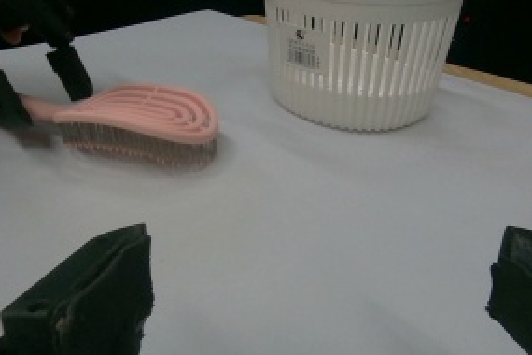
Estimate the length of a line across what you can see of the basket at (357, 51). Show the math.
Physical size ~ 13.6 cm
Edges: (271, 65), (443, 65)
Size in pixels = 443 - 271 = 172 px
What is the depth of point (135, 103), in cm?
28.7
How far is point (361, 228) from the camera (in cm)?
23.7
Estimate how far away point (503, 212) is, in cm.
25.0
